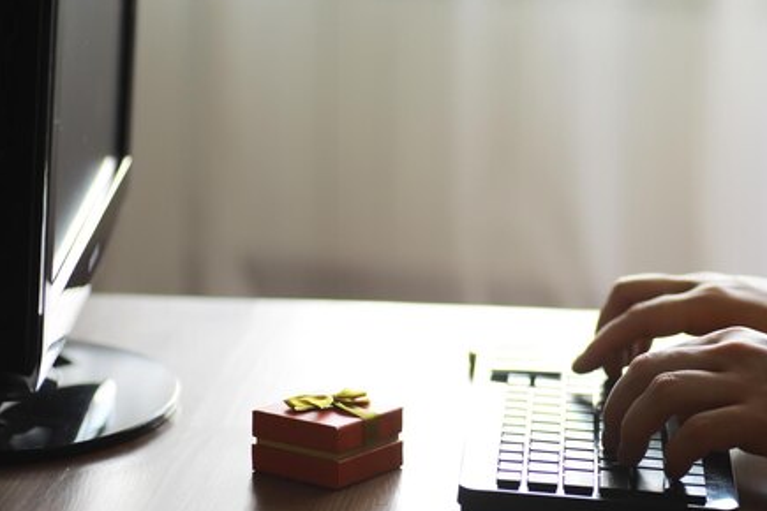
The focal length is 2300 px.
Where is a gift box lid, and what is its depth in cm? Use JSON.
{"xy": [325, 427], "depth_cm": 145.3}
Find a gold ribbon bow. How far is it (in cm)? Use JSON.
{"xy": [334, 402], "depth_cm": 149.5}
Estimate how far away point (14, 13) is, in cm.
138.3
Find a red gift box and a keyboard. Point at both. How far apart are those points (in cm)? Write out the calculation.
Red gift box: at (327, 444), depth ≈ 145.3 cm
Keyboard: at (572, 464), depth ≈ 145.2 cm
Offset across the image ≈ 15.5 cm
Depth offset = 145.3 - 145.2 = 0.1 cm
Straight-line distance = sqrt(offset across the image^2 + depth offset^2) = sqrt(15.5^2 + 0.1^2) = 15.5 cm
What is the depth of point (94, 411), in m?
1.591
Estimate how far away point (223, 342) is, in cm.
180.1
